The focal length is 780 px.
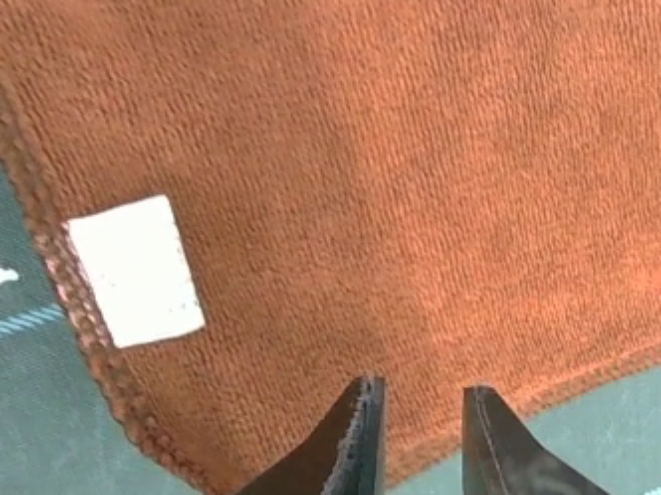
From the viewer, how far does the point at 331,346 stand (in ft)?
0.550

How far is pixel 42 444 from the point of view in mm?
169

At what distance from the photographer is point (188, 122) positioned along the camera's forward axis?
0.150 meters

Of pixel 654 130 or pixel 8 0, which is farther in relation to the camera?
pixel 654 130

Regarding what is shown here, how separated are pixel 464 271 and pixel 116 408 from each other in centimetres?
7.8

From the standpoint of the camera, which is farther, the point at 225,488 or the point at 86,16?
the point at 225,488

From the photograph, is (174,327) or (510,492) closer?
(510,492)

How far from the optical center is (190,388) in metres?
0.162

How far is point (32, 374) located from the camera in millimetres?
164

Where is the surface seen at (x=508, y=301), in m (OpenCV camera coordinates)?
(0.041, 0.012, 0.176)

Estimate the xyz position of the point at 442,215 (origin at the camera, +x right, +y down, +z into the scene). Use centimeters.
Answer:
(2.4, -0.7, 16.7)

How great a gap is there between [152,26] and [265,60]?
2.0 cm

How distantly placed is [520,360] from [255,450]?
65mm

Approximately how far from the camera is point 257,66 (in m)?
0.151

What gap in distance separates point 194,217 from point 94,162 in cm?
2.0

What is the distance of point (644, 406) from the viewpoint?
204mm

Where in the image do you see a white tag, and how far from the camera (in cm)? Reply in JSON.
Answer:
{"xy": [134, 271], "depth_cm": 15.3}

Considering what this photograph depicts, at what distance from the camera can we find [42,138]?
0.475ft
